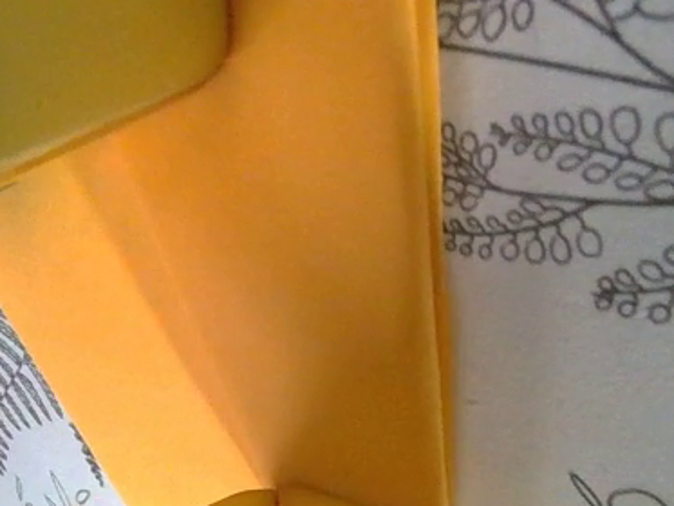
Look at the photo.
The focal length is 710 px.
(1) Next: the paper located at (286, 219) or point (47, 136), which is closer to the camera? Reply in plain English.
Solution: In the comparison between the paper located at (286, 219) and point (47, 136), the closer to the camera is point (47, 136).
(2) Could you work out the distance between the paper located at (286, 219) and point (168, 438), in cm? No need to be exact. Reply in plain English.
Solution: Point (168, 438) lies at a distance from the paper located at (286, 219) of about 5 cm.
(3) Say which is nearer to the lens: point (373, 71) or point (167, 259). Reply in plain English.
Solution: Looking at point (373, 71) and point (167, 259), the camera sits closer to point (373, 71).
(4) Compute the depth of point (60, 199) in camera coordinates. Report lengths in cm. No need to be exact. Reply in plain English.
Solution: Along the camera's viewing axis, point (60, 199) is 10 cm out.
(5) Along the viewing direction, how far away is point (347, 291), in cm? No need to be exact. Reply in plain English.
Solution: From where the picture was taken, point (347, 291) is about 7 cm away.
